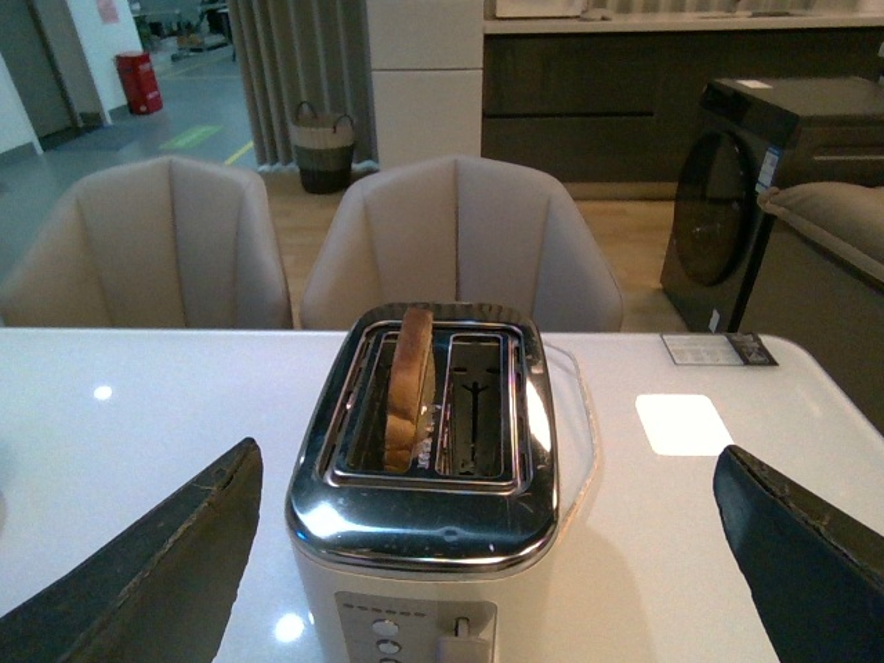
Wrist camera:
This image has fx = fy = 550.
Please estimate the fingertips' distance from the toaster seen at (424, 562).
18.8cm

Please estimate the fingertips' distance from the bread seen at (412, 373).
24.0cm

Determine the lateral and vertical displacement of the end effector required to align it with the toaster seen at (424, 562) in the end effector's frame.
1.7cm left, then 15.8cm down

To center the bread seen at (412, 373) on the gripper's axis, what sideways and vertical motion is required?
2.7cm left, then 11.9cm down

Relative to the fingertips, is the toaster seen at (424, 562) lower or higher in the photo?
lower

